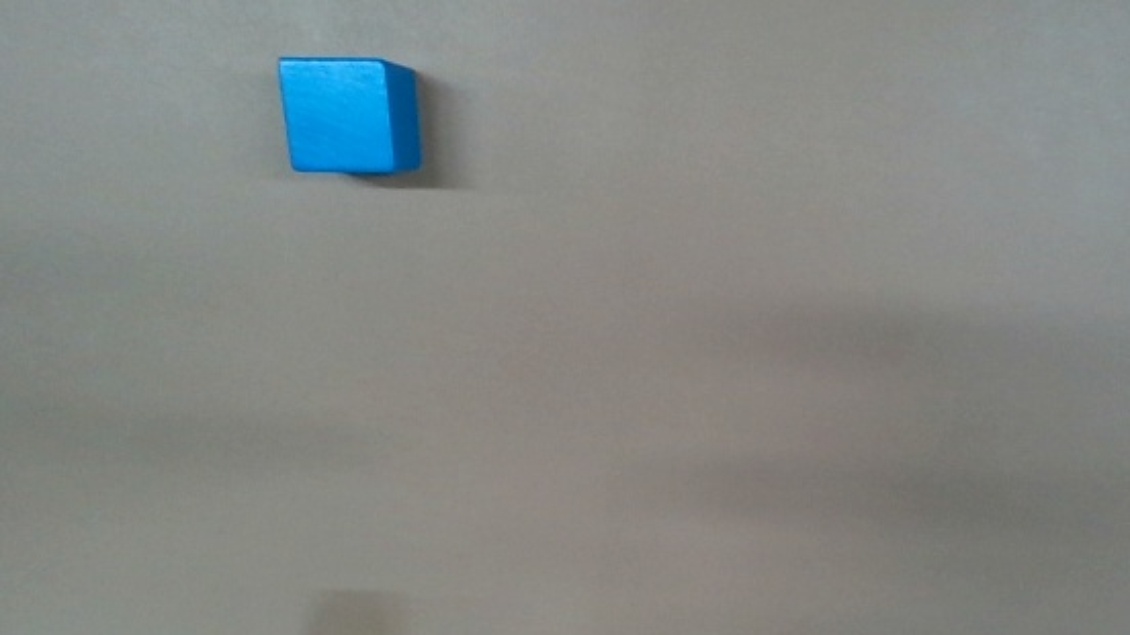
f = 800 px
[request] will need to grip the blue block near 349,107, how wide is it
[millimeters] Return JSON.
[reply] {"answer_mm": 60}
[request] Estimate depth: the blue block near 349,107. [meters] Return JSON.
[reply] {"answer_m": 0.36}
